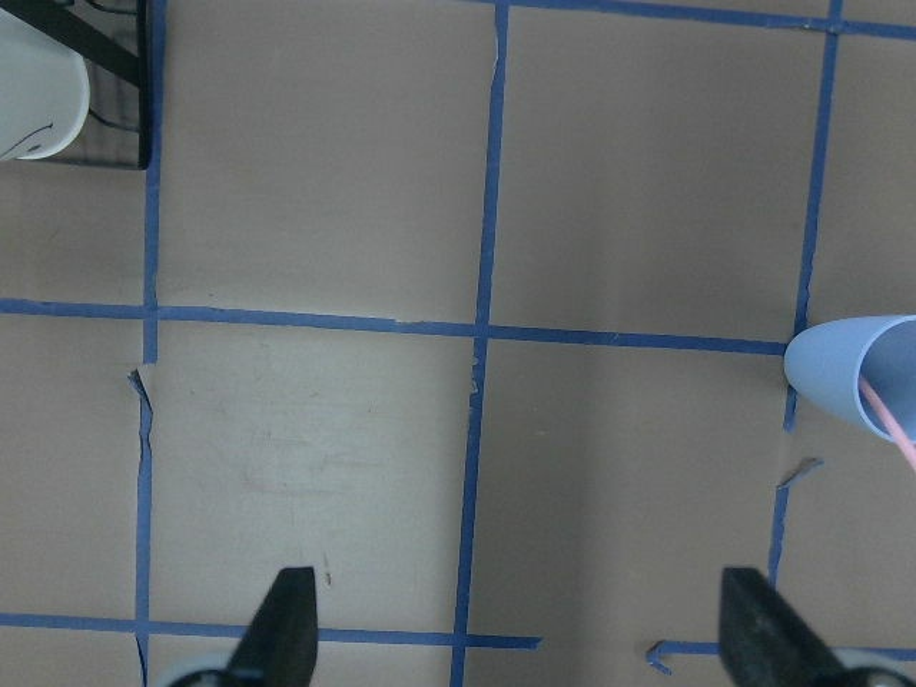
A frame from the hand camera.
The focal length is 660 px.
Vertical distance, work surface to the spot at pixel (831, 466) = 0.0 centimeters
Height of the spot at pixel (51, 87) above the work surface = 10.2 centimeters
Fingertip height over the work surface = 33.4 centimeters
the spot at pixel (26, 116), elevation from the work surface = 12.0 centimeters
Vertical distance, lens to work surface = 48.8 centimeters
